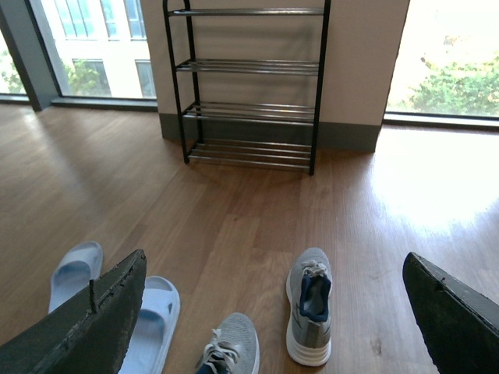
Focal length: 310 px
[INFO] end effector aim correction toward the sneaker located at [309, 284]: 9 cm to the right and 32 cm down
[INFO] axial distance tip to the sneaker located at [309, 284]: 29 cm
